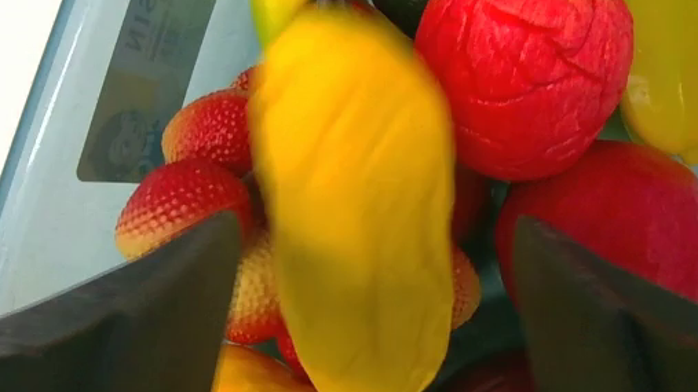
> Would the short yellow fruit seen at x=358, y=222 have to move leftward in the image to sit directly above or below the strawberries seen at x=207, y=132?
yes
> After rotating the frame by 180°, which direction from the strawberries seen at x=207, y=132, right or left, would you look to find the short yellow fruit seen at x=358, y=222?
left
